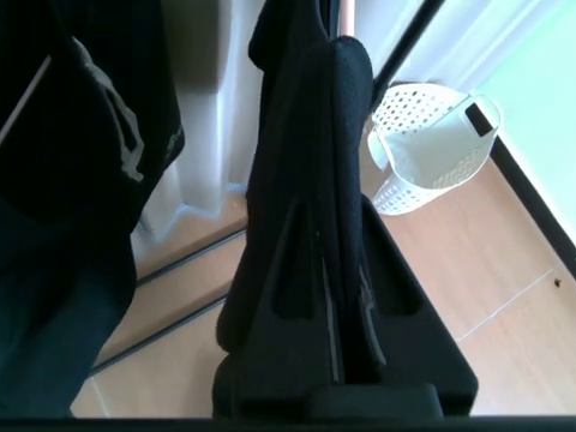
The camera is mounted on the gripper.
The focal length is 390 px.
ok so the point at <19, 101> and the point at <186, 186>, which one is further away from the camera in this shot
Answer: The point at <186, 186>.
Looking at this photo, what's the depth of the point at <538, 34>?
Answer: 133 cm.
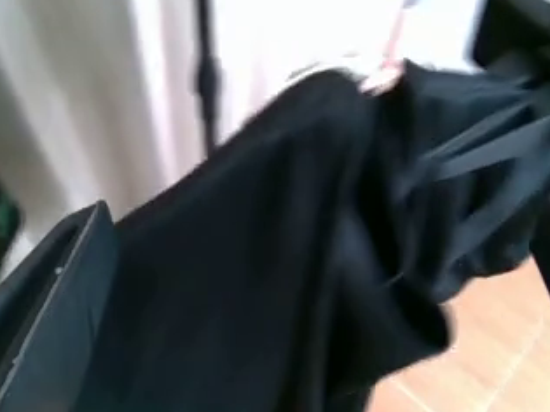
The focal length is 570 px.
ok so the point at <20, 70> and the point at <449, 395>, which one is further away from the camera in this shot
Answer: The point at <449, 395>.
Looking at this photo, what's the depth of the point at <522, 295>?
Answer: 150 cm.
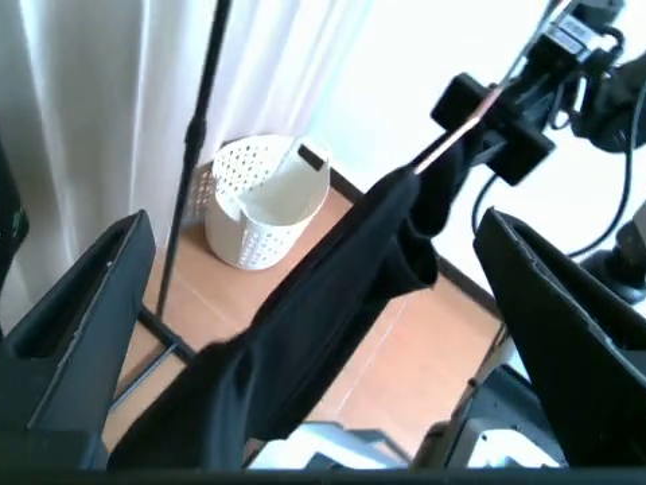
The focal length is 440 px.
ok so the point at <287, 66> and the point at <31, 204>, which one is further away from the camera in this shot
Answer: The point at <287, 66>.
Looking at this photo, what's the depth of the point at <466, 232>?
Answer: 180 cm.
